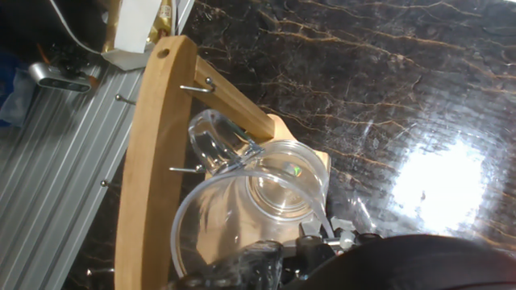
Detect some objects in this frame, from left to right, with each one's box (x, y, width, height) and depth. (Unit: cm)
1. blue plastic bag: [0, 52, 35, 74], 57.0 cm
2. wooden mug rack: [114, 36, 181, 254], 23.8 cm

